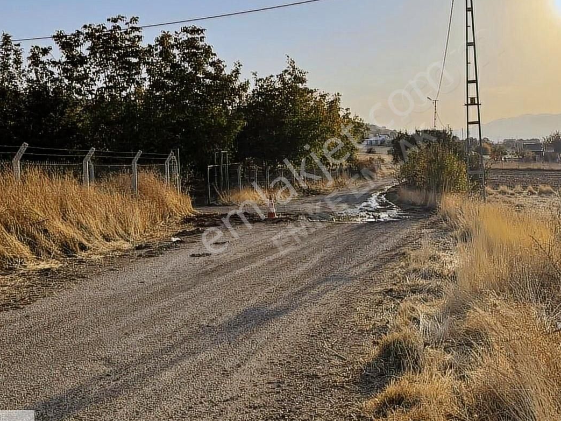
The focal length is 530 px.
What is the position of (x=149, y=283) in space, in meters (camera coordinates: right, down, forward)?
(-1.92, 1.07, 8.29)

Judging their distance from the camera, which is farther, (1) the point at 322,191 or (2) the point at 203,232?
(1) the point at 322,191

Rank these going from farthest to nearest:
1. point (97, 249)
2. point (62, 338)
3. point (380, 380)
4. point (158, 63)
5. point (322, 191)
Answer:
point (322, 191) → point (158, 63) → point (97, 249) → point (62, 338) → point (380, 380)

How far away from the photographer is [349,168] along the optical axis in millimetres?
45551

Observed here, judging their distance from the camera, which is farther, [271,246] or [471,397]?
[271,246]

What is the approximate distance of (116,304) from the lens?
715cm

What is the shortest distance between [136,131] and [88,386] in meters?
18.8

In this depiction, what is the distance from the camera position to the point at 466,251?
889cm

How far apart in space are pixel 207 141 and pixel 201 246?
1108 cm

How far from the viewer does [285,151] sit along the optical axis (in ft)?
90.6

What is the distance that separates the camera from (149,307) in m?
6.98

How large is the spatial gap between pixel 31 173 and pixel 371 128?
1474 inches

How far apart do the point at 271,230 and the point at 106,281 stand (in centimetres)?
619

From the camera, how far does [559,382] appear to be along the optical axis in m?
3.39

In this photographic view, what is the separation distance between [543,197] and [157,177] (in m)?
23.9

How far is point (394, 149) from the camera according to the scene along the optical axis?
55.0 meters

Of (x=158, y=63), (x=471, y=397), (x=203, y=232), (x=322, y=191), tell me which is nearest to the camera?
(x=471, y=397)

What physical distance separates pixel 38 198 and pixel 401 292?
7.17 m

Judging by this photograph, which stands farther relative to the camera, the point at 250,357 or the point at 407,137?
the point at 407,137

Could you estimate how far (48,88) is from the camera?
23.1m

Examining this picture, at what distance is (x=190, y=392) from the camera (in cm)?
445

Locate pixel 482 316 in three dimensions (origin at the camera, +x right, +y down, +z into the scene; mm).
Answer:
(2050, 1069, 5329)

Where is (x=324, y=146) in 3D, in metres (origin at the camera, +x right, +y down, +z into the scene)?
(2.51, -3.65, 30.18)
